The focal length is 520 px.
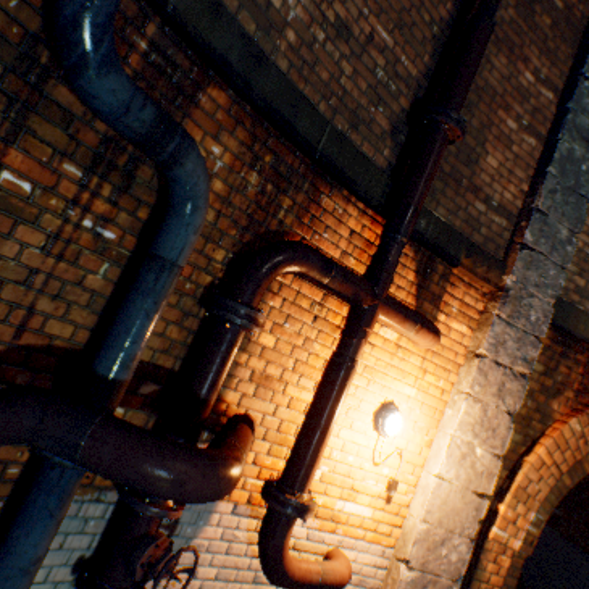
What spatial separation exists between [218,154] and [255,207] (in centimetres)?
46

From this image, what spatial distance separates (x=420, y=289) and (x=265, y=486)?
2103 mm

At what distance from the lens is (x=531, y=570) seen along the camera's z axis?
11651mm

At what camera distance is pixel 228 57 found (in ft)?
9.33

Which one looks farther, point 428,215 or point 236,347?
point 428,215

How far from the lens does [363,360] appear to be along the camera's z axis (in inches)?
171

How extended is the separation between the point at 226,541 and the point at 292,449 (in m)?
0.84

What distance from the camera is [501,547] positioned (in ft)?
16.4

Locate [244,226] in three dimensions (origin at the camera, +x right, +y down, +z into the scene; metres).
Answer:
(-0.33, -0.46, 3.39)

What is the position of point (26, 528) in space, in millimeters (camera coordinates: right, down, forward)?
(-1221, 1059, 2484)

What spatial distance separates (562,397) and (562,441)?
0.44m

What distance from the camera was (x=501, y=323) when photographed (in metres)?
4.80

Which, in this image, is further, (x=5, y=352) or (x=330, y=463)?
(x=330, y=463)

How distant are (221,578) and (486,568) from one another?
8.56ft

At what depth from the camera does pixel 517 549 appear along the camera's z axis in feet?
16.5

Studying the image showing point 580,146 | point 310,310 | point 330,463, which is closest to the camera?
point 310,310

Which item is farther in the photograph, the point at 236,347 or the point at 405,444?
the point at 405,444

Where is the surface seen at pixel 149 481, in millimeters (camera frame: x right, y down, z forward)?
(-551, 706, 2046)

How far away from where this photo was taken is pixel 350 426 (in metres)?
4.37

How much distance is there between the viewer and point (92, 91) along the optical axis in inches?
79.2

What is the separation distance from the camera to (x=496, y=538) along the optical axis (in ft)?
16.2

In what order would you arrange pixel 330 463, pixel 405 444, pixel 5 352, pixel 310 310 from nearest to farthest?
pixel 5 352
pixel 310 310
pixel 330 463
pixel 405 444

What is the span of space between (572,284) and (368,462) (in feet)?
9.45
